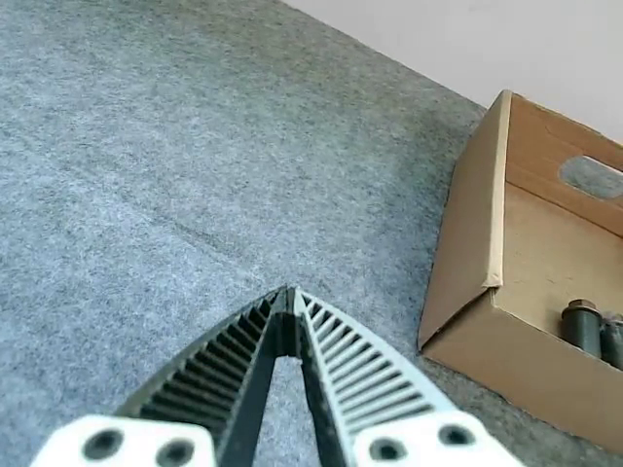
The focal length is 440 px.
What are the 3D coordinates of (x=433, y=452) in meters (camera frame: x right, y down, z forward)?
(0.019, 0.035, 0.070)

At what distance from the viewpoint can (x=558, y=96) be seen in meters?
0.379

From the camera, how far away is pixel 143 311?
7.65 inches

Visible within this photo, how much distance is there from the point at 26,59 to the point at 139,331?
20.4 cm

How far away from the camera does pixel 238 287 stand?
21.5 cm

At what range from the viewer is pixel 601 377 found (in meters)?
0.176

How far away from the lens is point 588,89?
0.365 metres

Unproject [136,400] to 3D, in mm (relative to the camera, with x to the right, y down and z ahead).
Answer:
(-33, 31, 82)

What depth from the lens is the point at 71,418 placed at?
6.40 inches

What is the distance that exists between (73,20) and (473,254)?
0.312m

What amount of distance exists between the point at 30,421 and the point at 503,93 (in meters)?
0.309

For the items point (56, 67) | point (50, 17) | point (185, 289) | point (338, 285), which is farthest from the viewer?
point (50, 17)

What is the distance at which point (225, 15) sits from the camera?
1.227 feet

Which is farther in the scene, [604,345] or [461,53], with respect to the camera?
[461,53]

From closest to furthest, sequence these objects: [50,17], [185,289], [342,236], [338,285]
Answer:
[185,289], [338,285], [342,236], [50,17]

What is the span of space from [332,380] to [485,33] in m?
0.372

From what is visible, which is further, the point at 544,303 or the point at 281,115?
the point at 281,115

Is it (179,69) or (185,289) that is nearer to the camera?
(185,289)

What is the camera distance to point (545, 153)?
12.24 inches

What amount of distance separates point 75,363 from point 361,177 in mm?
196

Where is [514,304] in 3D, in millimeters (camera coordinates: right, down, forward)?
(120, 42, 261)

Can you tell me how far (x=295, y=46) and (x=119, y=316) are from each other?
10.92 inches

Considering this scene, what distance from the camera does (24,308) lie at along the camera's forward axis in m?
0.182
